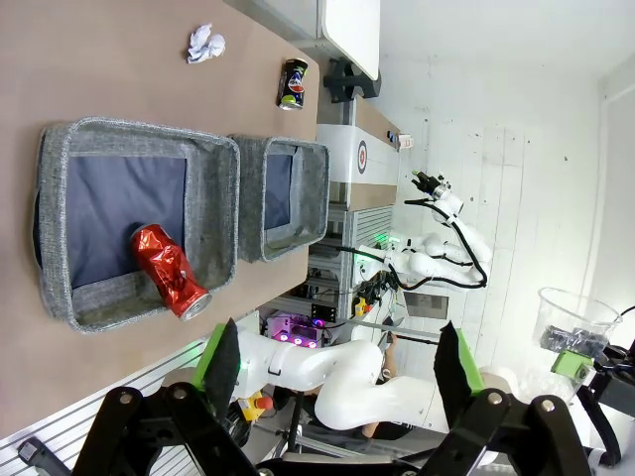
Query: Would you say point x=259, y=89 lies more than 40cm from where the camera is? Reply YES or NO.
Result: YES
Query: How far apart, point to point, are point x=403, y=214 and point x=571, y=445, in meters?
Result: ~3.741m
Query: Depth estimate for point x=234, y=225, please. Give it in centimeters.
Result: ~52.9cm
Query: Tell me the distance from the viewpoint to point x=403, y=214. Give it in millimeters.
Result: ~3708mm
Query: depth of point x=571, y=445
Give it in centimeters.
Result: ~6.7cm
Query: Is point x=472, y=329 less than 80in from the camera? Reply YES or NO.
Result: NO
